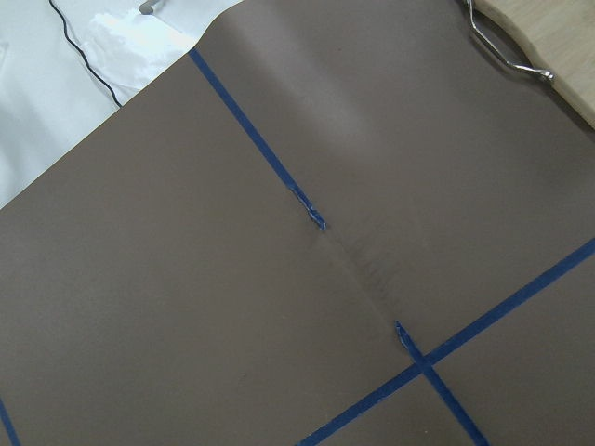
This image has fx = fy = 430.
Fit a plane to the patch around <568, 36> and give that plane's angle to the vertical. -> 88°
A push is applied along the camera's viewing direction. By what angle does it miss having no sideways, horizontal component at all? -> 17°
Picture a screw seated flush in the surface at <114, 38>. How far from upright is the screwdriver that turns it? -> 5°
